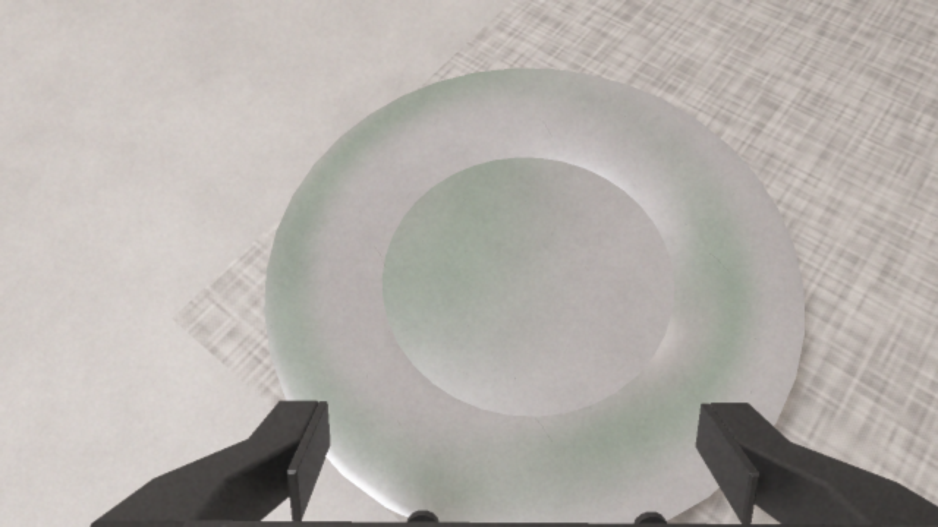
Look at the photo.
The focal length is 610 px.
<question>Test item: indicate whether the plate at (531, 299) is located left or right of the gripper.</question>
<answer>My answer: right.</answer>
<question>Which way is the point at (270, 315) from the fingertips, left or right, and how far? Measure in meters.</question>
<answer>My estimate is 0.087 meters left.</answer>
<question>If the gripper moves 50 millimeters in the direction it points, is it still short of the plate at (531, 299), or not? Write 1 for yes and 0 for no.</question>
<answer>1</answer>
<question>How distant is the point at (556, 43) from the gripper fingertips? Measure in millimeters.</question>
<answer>237 millimeters in a straight line.</answer>
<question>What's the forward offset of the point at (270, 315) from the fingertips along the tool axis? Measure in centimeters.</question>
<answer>Approx. 9.5 centimeters.</answer>
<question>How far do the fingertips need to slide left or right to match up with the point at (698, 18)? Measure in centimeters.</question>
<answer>I'd say 11.0 centimeters right.</answer>
